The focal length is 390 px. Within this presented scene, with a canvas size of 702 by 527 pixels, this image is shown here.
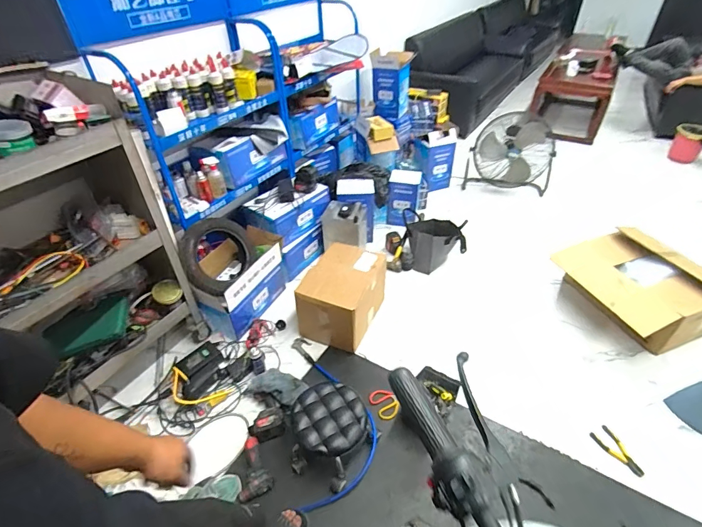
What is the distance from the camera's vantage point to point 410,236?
232.9cm

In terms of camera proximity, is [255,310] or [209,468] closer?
[209,468]

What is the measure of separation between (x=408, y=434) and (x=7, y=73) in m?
1.860

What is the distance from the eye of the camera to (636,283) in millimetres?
1865

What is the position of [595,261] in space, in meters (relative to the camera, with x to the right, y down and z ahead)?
(1.291, -0.008, 2.052)

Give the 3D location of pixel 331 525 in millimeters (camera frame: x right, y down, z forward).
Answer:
(-67, 889, 1318)

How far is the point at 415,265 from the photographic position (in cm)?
230.0

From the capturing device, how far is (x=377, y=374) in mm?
1763

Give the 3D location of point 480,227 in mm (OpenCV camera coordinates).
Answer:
(783, -218, 2349)

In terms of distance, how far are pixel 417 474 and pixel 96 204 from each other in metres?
1.584

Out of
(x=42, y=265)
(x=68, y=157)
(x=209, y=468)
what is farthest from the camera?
(x=209, y=468)

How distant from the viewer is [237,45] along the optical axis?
6.589 ft

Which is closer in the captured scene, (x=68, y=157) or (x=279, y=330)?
(x=68, y=157)

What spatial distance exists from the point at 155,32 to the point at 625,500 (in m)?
2.595

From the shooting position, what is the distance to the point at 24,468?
0.215m

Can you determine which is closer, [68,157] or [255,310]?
[68,157]

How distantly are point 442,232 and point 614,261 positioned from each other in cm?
88.0

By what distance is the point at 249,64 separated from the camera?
2195 mm

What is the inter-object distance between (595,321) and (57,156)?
2340 millimetres

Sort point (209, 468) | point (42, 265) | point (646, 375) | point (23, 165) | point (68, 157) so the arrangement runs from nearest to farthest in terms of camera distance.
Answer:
point (23, 165)
point (68, 157)
point (42, 265)
point (209, 468)
point (646, 375)

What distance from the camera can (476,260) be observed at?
7.202 ft

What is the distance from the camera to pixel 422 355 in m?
2.107

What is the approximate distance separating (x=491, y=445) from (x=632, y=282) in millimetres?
1855
